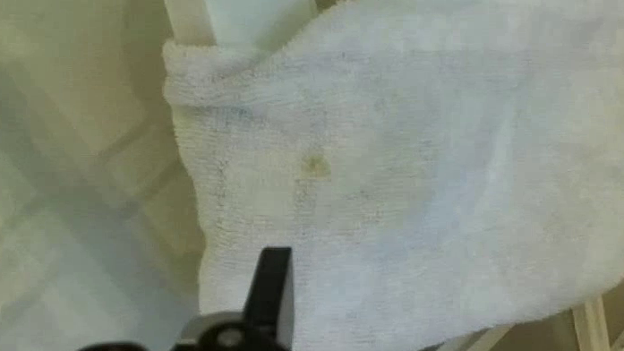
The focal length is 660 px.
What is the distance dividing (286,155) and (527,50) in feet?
0.427

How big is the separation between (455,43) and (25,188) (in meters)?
0.204

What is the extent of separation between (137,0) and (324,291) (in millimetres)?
205

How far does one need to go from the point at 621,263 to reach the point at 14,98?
29.9 cm

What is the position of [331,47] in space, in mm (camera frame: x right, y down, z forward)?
(7, -44, 227)

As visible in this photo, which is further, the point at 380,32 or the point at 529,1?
the point at 529,1

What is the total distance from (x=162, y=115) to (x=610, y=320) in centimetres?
40.9

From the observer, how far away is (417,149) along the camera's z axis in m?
0.251

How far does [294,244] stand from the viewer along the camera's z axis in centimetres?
23.5

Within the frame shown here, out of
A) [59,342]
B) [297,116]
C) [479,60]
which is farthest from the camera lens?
[59,342]

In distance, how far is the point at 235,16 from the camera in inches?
9.72

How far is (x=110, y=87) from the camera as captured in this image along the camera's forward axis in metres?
0.343

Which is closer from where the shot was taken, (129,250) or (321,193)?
(321,193)

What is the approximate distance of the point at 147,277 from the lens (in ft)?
1.116

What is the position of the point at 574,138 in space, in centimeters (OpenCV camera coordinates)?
(12.9, -1.8, 31.7)

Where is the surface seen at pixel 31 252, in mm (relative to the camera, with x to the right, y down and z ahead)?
(-127, 35, 308)

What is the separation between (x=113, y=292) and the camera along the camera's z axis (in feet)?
1.076

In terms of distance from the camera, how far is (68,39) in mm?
333

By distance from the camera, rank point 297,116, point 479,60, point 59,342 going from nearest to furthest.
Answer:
point 297,116 < point 479,60 < point 59,342

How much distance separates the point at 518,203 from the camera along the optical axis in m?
0.289

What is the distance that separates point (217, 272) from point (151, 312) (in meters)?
0.111

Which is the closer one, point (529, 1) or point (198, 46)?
point (198, 46)

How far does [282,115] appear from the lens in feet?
0.735
